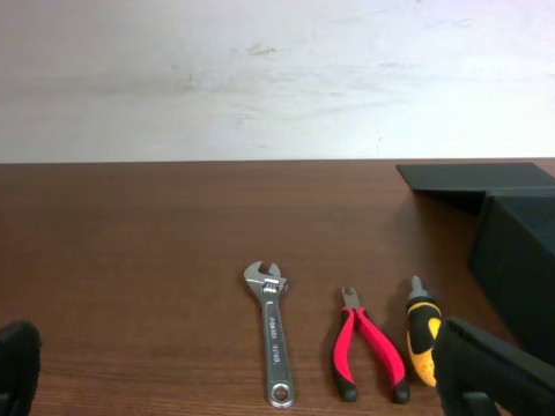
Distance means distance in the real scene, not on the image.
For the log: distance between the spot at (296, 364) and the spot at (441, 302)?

Approximately 5.8 in

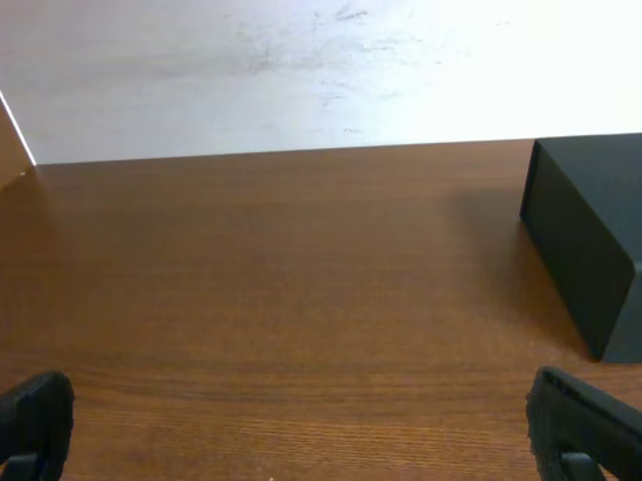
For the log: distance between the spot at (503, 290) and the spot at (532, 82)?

Approximately 13.0 in

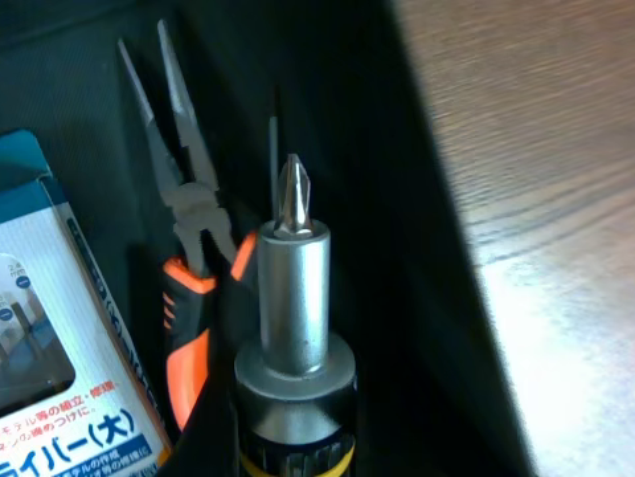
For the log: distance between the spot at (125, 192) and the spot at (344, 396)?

Approximately 4.4 in

